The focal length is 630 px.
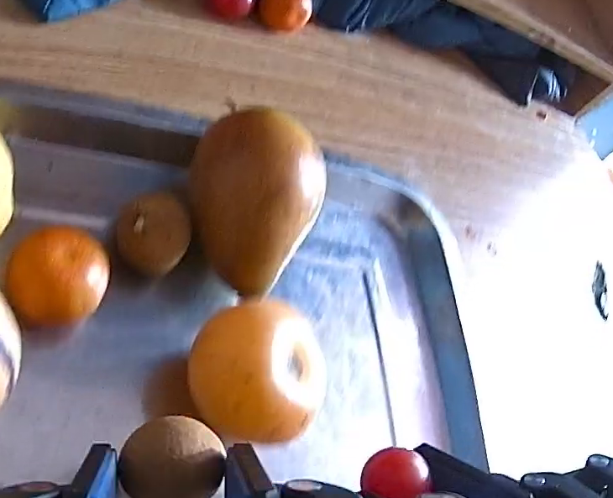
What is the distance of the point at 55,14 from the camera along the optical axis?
0.865ft

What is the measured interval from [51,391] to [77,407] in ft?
0.033

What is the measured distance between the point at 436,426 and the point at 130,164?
17.5 cm

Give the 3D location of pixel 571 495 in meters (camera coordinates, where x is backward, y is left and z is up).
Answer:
(-0.178, -0.089, -0.075)

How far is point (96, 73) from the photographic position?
0.264 meters

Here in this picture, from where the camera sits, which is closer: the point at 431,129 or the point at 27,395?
the point at 27,395

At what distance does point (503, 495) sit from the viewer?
0.186 m

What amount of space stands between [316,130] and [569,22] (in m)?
0.307

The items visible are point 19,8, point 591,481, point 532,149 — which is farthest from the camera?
point 532,149

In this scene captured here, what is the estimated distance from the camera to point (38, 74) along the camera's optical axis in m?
0.246

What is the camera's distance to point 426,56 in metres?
0.437

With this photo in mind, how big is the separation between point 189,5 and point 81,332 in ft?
0.675

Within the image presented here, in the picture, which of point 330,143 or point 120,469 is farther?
point 330,143

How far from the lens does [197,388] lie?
0.635 ft

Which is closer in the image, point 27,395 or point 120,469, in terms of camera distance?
point 120,469

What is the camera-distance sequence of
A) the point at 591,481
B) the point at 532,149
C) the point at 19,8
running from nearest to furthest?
1. the point at 591,481
2. the point at 19,8
3. the point at 532,149

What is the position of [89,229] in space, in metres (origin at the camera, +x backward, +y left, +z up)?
(-0.222, 0.080, 0.008)

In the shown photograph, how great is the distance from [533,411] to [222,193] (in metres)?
0.213

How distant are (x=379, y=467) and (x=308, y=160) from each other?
0.112m

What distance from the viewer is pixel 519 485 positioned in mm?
189

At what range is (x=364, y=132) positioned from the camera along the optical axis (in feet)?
1.140

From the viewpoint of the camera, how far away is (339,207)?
302mm

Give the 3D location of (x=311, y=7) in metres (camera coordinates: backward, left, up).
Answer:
(-0.349, -0.008, 0.142)
